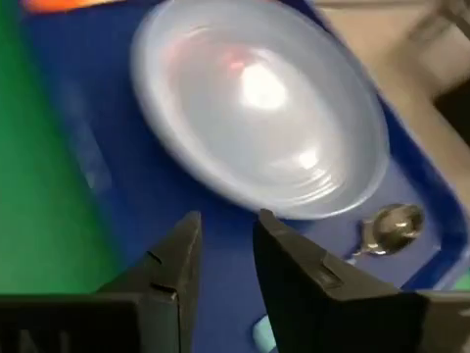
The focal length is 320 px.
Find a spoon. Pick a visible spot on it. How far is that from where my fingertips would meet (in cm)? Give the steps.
Where the fingertips would meet: pixel (235, 231), depth ≈ 10.9 cm
Spoon: pixel (392, 229), depth ≈ 29.1 cm
Ahead = object depth − fingertip depth = 29.1 − 10.9 = 18.2 cm
Right of the fingertips ≈ 16.1 cm
Down from the fingertips ≈ 3.0 cm
Distance = √(ahead² + right² + down²) = √(18.2² + 16.1² + 3.0²) = 24.5 cm
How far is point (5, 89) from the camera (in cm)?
23.3
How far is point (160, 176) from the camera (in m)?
0.243
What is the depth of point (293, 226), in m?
0.264
